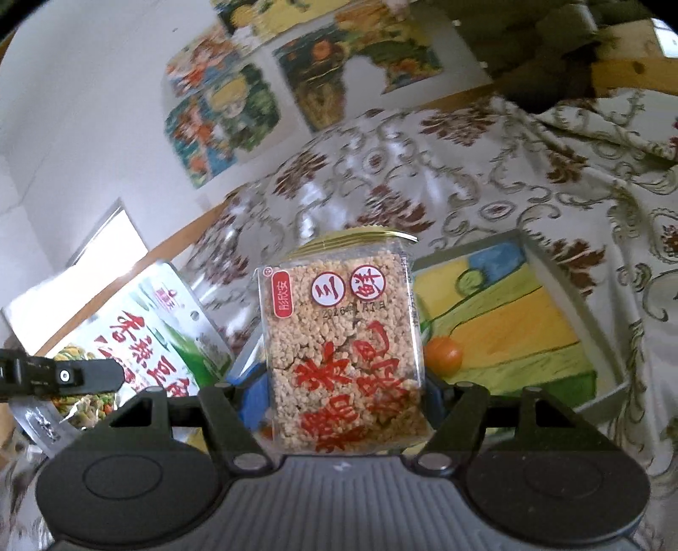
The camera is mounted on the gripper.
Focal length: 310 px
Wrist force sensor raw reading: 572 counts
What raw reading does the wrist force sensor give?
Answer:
The wrist force sensor reads 572 counts.
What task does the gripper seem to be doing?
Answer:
Picking up a packaged snack
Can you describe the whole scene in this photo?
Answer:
A black gripper holds a clear packet of tan, grainy food with red Chinese writing on it. Behind it are a shiny white and green food pouch, a grey-rimmed tray with a colourful pattern and a small orange-red round item, all in front of a pale cloth with brown floral patterns. Colourful, torn pictures are stuck to the white wall in the background.
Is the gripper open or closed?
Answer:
Closed on a packet
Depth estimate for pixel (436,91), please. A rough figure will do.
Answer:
35 inches
